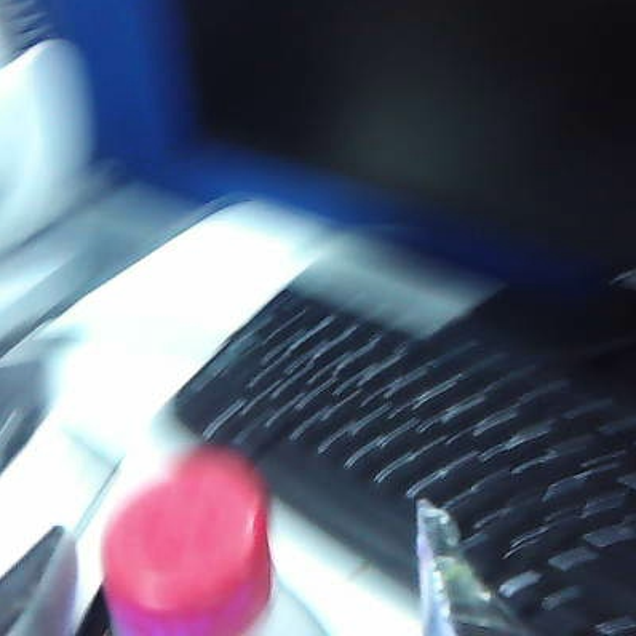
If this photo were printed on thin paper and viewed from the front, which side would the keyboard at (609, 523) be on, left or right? right
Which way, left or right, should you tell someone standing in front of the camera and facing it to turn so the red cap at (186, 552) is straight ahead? right
